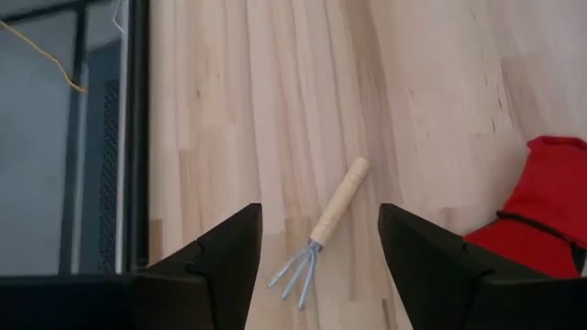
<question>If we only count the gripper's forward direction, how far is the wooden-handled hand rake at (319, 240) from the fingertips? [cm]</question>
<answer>13.4cm</answer>
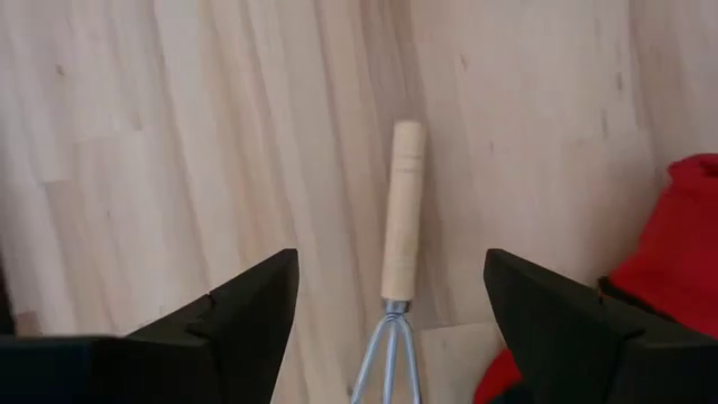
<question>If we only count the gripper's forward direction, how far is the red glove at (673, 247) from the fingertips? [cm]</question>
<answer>4.3cm</answer>
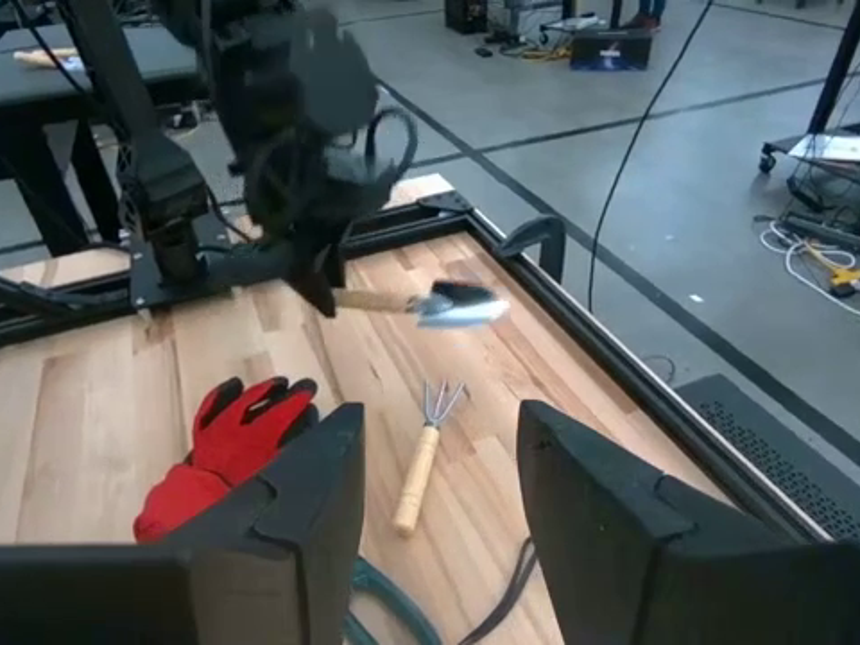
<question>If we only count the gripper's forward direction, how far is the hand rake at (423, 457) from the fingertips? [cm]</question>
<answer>30.5cm</answer>
